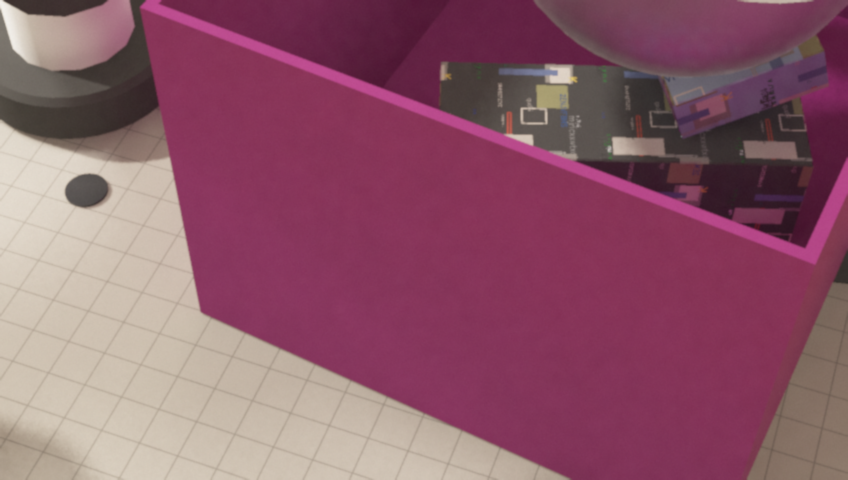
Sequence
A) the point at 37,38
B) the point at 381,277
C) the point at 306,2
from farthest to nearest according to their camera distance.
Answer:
the point at 37,38
the point at 306,2
the point at 381,277

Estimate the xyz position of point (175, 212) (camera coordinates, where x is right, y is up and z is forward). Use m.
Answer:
(-0.144, 0.016, 0.830)

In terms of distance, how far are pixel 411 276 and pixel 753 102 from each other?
223mm

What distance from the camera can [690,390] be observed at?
616 millimetres

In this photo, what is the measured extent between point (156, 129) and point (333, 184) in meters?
0.269

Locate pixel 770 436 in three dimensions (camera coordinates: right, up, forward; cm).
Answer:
(17.8, -10.1, 73.5)

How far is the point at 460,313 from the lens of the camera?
25.99 inches

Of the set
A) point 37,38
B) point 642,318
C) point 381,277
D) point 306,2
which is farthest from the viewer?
point 37,38

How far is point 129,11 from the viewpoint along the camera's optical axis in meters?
0.866

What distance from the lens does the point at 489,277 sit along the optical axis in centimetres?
62.9

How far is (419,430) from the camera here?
29.01 inches

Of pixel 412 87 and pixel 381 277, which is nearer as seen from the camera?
pixel 381 277

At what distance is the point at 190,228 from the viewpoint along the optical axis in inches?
28.50

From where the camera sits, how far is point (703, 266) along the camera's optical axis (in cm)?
55.5

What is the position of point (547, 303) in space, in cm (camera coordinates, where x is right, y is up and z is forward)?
(5.4, -2.8, 62.2)

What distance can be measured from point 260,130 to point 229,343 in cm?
17.5

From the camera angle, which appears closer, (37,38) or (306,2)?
(306,2)

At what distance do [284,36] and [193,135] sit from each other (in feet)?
0.328

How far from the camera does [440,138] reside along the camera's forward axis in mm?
577

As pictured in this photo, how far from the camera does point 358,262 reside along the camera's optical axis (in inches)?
26.42

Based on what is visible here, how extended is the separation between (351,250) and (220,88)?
9.9cm

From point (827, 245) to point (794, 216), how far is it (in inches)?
9.30

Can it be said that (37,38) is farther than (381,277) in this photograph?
Yes
